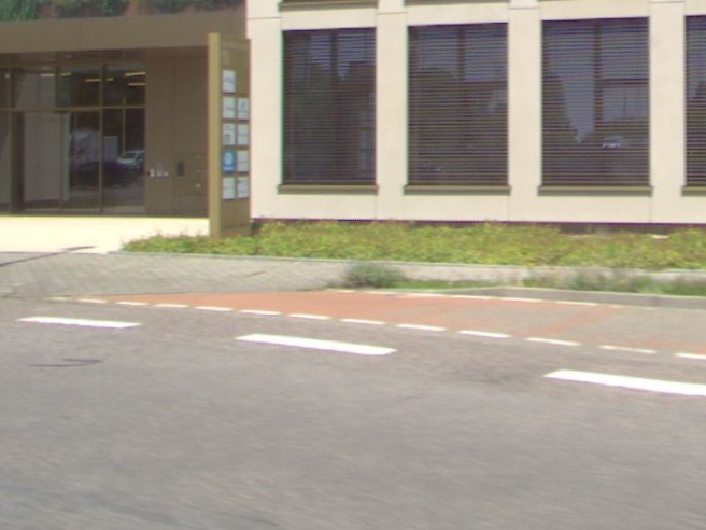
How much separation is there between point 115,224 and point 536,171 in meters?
8.93

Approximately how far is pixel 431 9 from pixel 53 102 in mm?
13030

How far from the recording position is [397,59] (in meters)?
20.4

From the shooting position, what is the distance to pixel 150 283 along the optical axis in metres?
13.9

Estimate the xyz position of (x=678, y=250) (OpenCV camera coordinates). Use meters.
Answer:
(4.66, -0.15, 14.75)

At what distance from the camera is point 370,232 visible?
17771 millimetres

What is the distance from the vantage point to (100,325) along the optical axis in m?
9.76

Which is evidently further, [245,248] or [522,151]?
[522,151]

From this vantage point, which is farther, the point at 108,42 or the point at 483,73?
the point at 108,42

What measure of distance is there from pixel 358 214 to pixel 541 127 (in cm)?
408

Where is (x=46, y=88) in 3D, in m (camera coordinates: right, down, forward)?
(-9.00, -5.17, 33.84)

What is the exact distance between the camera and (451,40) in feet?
66.5

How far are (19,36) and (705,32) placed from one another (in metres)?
16.3

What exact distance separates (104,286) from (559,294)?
5.64m

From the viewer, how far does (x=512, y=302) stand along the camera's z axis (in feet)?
35.4

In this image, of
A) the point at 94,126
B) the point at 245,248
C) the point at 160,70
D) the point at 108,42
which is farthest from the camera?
the point at 94,126

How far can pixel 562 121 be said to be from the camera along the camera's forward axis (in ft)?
63.5

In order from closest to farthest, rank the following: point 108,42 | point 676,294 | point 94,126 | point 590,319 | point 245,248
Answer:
point 590,319, point 676,294, point 245,248, point 108,42, point 94,126

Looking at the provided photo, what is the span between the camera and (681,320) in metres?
9.19

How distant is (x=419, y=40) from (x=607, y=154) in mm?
4420

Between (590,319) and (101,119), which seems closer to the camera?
(590,319)

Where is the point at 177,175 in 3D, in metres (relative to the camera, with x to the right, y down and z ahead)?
(-4.27, -2.19, 27.71)

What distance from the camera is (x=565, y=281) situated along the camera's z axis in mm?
11732
